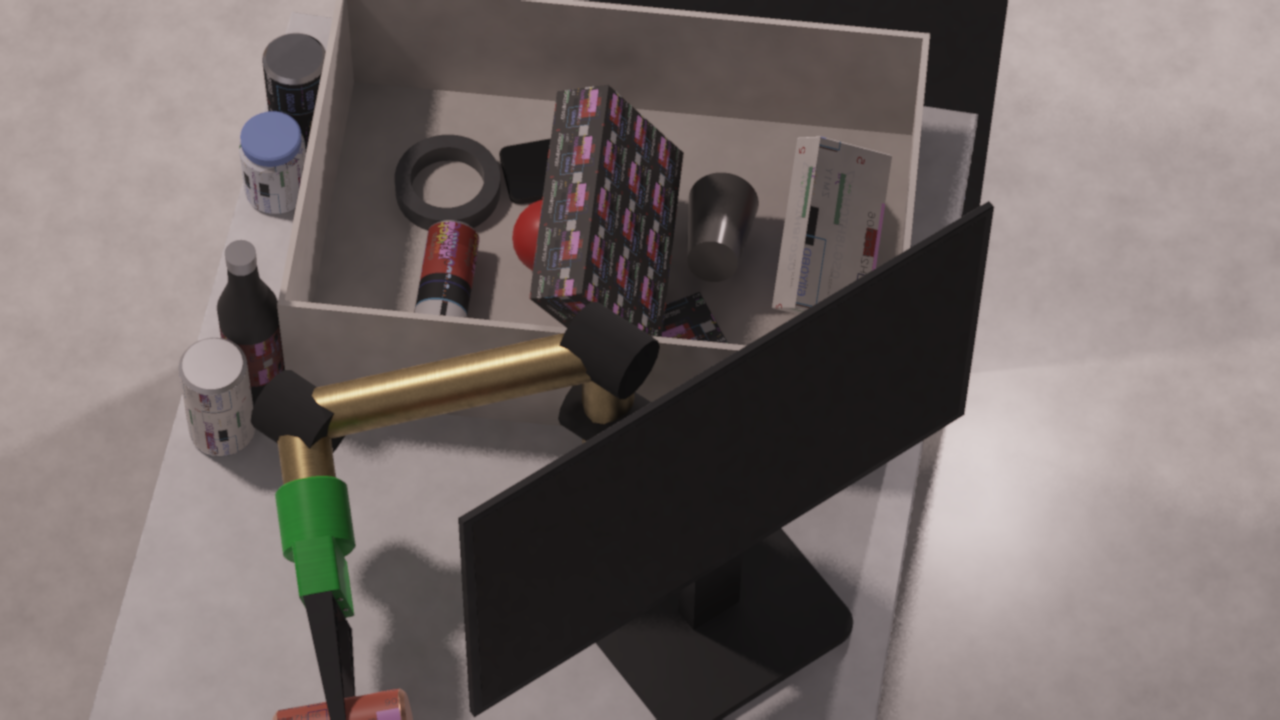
The actual distance between the can at (447, 269) and the spot at pixel (1265, 265) is close to 5.0 feet.
Of the spot at pixel (192, 328) and the can at (447, 269), the camera is farther from the spot at pixel (192, 328).
The box at (606, 211) lies at roughly 12.9 feet from the camera.
